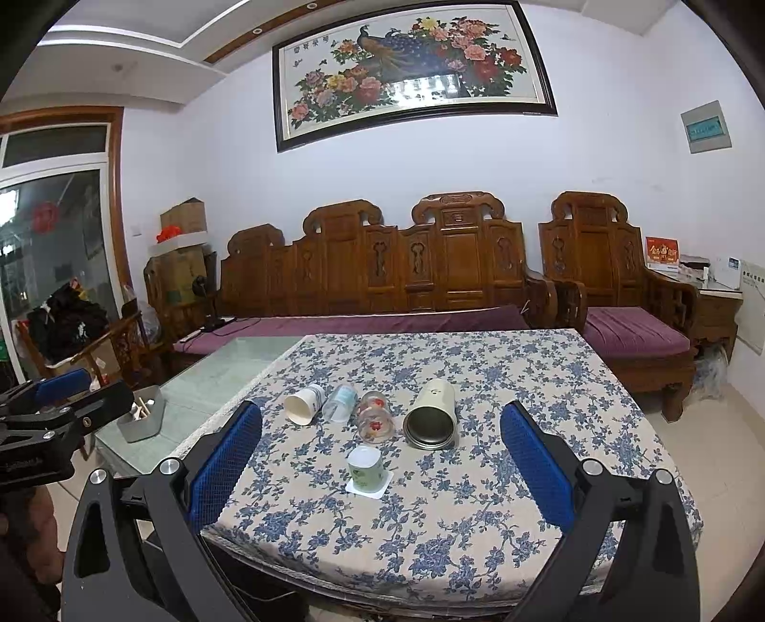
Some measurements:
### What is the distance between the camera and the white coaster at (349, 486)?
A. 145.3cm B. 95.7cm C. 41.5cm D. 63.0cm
C

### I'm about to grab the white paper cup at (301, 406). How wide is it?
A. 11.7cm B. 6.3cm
B

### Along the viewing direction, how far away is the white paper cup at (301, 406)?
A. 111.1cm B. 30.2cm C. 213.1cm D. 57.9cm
D

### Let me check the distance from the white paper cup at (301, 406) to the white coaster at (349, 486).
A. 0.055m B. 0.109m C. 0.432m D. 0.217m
D

